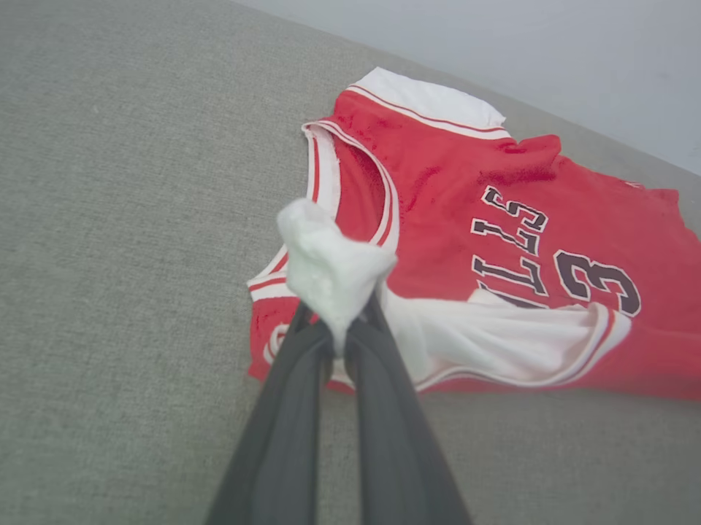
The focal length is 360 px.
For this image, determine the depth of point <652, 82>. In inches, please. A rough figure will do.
From the look of it, point <652, 82> is 24 inches from the camera.
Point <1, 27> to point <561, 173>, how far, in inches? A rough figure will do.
The estimated distance from point <561, 173> to point <1, 27> is 20 inches.
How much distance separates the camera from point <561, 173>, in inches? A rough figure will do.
The camera depth at point <561, 173> is 14 inches.
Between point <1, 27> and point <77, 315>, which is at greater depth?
Comparing point <77, 315> and point <1, 27>, the more distant object is point <1, 27>.
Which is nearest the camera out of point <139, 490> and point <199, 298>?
Of point <139, 490> and point <199, 298>, the lower depth value goes to point <139, 490>.
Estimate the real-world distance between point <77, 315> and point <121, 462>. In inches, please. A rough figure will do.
The 3D distance between point <77, 315> and point <121, 462> comes to 3 inches.
